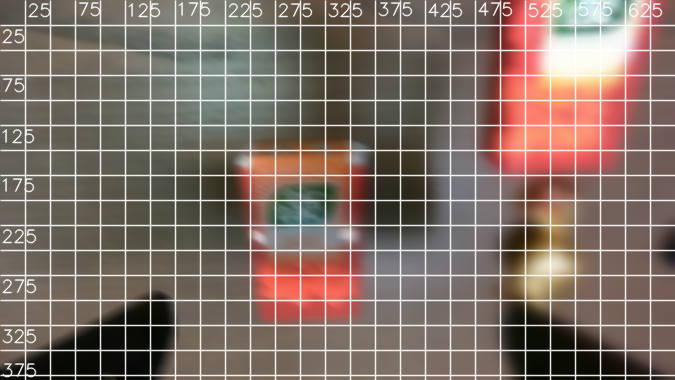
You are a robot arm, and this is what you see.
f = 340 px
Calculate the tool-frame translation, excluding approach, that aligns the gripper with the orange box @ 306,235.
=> 0.4 inches left, then 0.6 inches up
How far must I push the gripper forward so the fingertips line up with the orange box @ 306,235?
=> 0.8 inches
